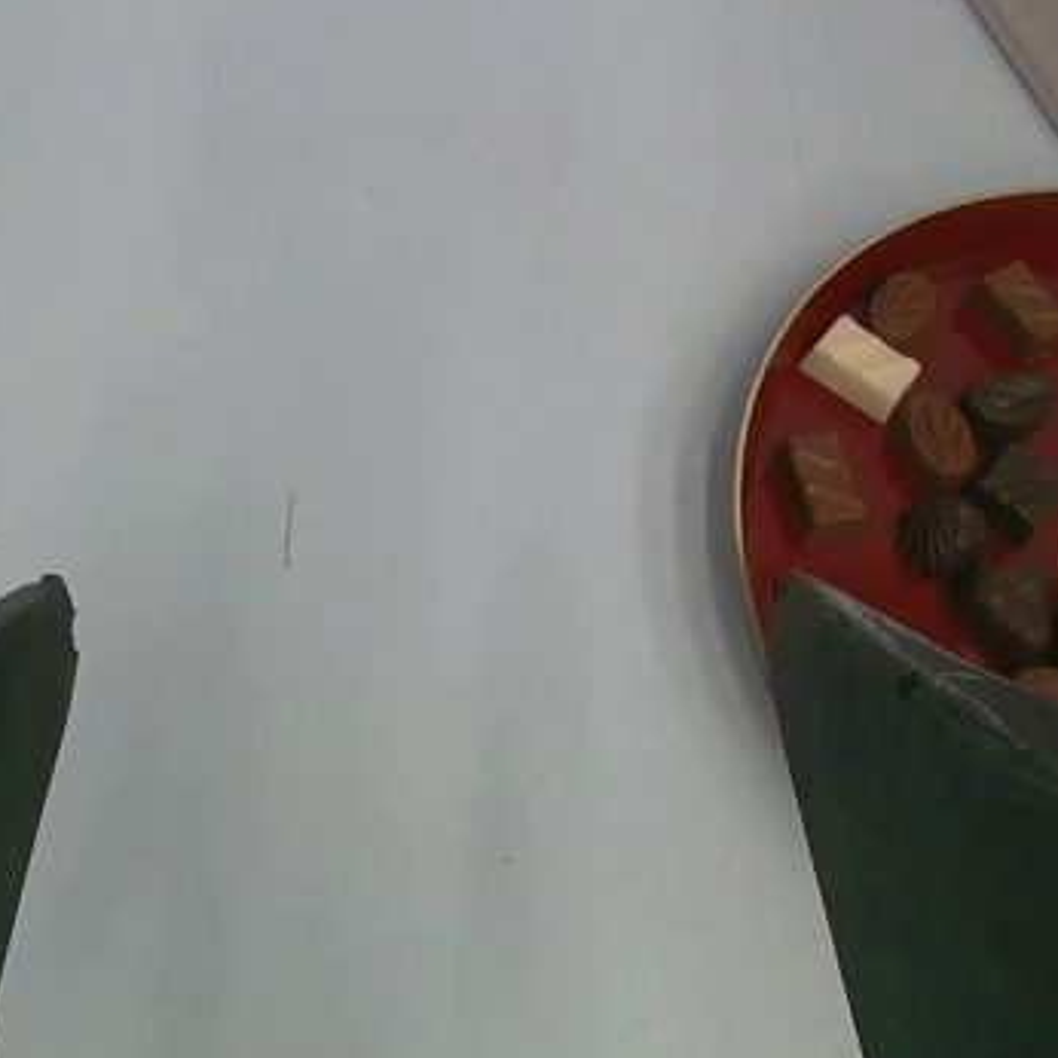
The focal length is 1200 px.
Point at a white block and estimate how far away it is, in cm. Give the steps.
Pixel: (854, 362)
Edge pixels: (819, 340), (901, 394)
Apparent size = sqrt((901 - 819)**2 + (394 - 340)**2) = 98 px
Physical size ~ 3.3 cm
Distance from the camera = focal length * physical size / apparent size = 1200 * 3.3 / 98 = 40.4 cm
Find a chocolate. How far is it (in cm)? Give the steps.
Pixel: (1010, 295)
Edge pixels: (988, 276), (1054, 348)
Apparent size = sqrt((1054 - 988)**2 + (348 - 276)**2) = 98 px
Physical size ~ 3.5 cm
Distance from the camera = focal length * physical size / apparent size = 1200 * 3.5 / 98 = 42.9 cm
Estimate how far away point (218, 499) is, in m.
0.397
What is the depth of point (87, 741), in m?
0.358
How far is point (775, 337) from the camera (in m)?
0.406
